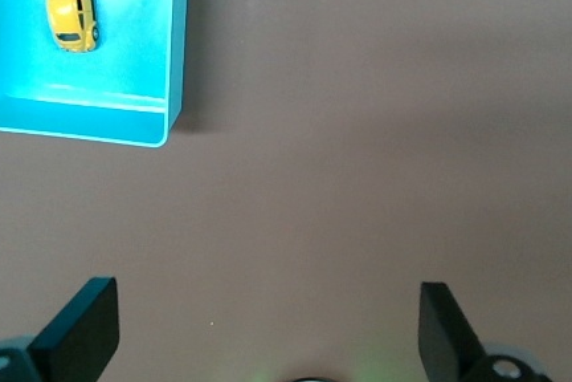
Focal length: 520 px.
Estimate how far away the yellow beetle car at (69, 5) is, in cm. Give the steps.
True size ≈ 4.9 cm
Endpoints: (46, 9), (92, 3)
Size in pixels = √((92 - 46)² + (9 - 3)²) = 46 px
Depth = focal length × true size / size in pixels = 520 × 4.9 / 46 = 55.4 cm
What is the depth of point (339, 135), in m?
0.643
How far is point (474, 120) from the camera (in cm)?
63.6
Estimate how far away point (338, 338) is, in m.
0.710
